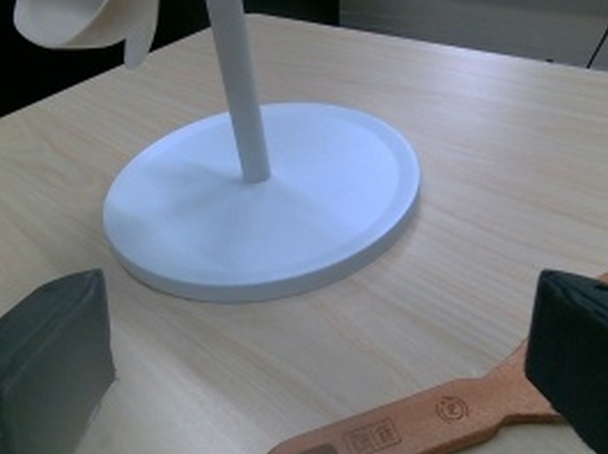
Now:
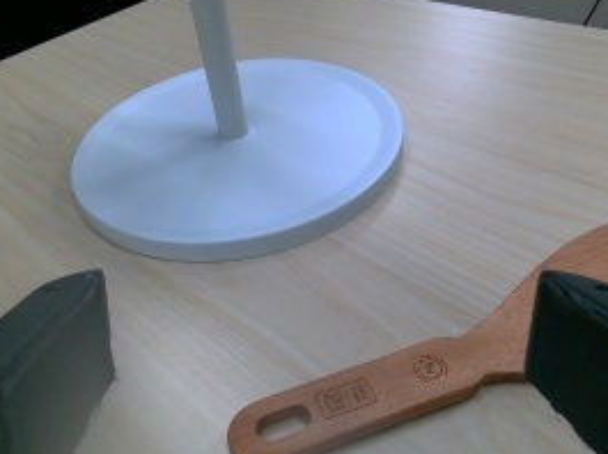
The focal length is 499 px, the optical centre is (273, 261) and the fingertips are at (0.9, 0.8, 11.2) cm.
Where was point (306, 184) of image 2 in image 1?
[328, 226]
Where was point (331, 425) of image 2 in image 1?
out of view
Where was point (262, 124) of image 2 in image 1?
[284, 167]
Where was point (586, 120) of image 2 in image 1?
[596, 163]
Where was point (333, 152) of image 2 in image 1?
[353, 194]
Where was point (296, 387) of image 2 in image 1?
[325, 426]
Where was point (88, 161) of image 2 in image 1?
[119, 203]
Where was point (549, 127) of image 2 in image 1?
[561, 170]
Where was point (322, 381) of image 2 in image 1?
[350, 421]
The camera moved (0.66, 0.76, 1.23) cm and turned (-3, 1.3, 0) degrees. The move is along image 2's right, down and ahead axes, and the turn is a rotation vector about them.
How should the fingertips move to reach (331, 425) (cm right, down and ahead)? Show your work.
Same point in image 1: out of view, so can't triangulate
Depth by eye: about 17.1 cm
Right of the camera = (x - centre x) * depth / focal length = (331 - 273) * 17.1 / 499 = 2.0 cm
Down from the camera = (y - centre y) * depth / focal length = (425 - 261) * 17.1 / 499 = 5.6 cm
From the fingertips = (right, down, depth) - fingertips = (2.0, 5.6, 17.1) - (0.9, 0.8, 11.2) = (1.1, 4.8, 5.9) cm
Would closing now pinch that exact spot? no
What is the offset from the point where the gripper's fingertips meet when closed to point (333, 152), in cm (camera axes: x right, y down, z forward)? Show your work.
Same point in image 1: (353, 194)
Lens distortion: small, but the point shifts too little to triangulate reliably
Depth by eye: about 28.4 cm
Right of the camera = (x - centre x) * depth / focal length = (333 - 273) * 28.4 / 499 = 3.4 cm
Down from the camera = (y - centre y) * depth / focal length = (152 - 261) * 28.4 / 499 = -6.2 cm
From the fingertips = (right, down, depth) - fingertips = (3.4, -6.2, 28.4) - (0.9, 0.8, 11.2) = (2.5, -7.0, 17.2) cm
Would closing now pinch that exact spot? no
